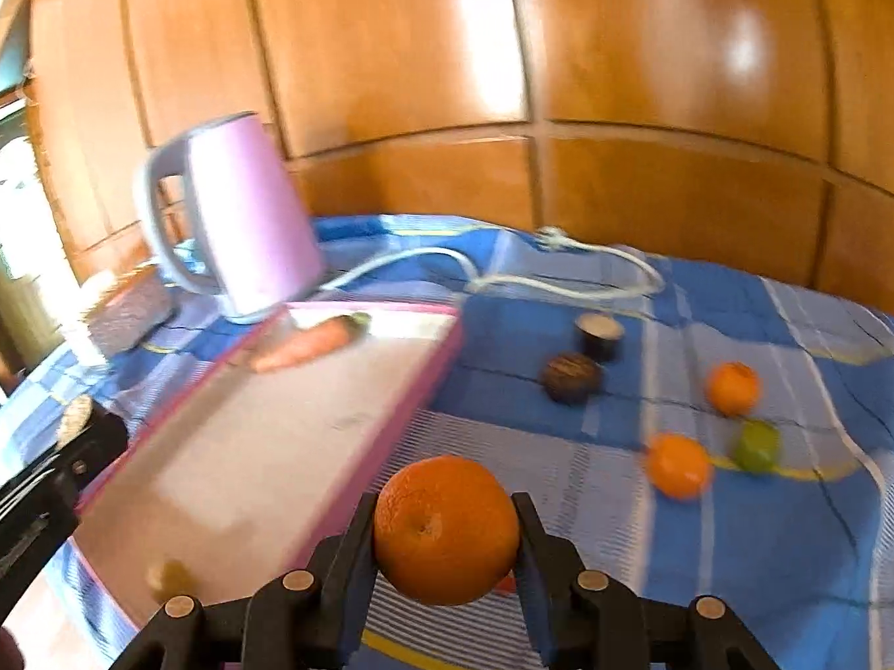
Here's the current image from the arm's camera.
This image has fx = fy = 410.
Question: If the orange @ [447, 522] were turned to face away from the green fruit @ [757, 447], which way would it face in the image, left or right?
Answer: Left.

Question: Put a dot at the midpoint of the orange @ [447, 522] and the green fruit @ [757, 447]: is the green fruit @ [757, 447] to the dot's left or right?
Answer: Right.

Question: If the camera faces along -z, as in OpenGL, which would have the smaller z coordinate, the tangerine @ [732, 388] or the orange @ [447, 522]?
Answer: The tangerine.

